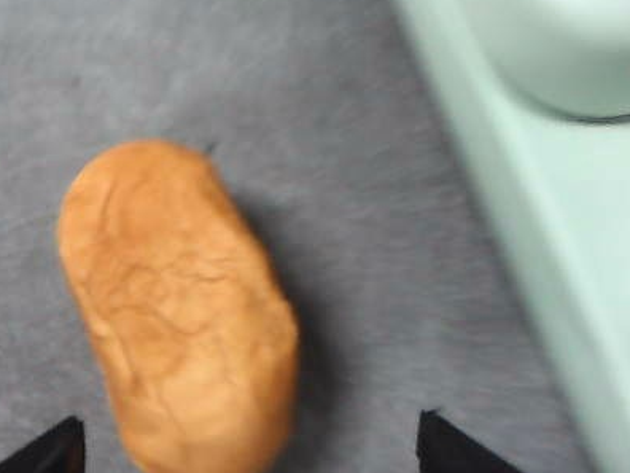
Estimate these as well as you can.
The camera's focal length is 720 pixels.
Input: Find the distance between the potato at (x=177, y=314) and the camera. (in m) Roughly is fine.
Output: 0.16 m
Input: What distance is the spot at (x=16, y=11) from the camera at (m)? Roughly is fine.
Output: 0.24 m
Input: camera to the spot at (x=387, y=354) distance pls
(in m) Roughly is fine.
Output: 0.21 m
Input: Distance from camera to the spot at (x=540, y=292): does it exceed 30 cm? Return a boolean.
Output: false
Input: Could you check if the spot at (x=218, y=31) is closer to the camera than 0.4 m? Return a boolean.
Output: true
